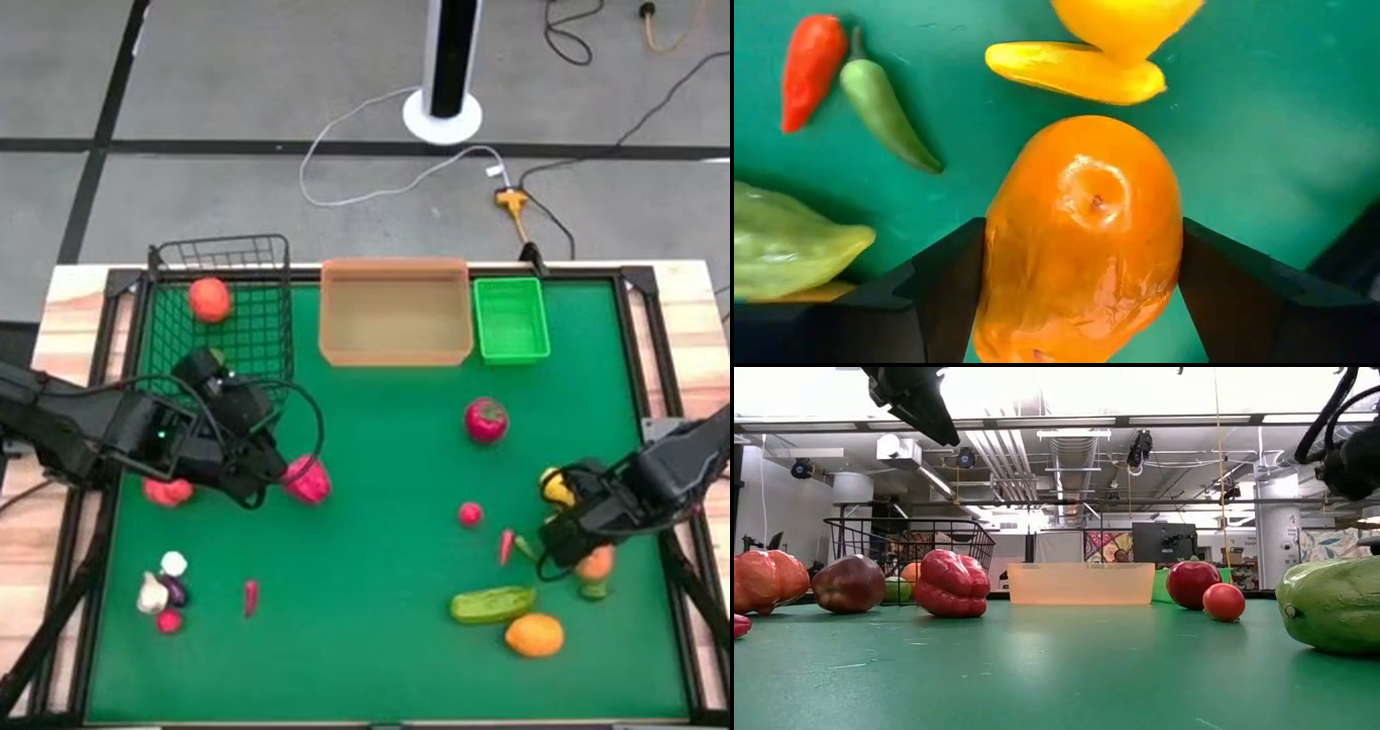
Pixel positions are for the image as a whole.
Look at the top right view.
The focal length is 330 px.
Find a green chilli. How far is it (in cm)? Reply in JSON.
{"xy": [886, 105], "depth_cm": 13.0}
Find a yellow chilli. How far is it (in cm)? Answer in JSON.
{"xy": [1072, 73], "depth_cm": 11.9}
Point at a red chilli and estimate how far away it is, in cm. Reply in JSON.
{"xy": [814, 64], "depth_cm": 12.5}
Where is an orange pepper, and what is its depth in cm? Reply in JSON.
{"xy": [1082, 237], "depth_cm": 8.3}
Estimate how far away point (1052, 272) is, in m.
0.083
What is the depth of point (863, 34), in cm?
13.0
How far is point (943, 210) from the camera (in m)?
0.165
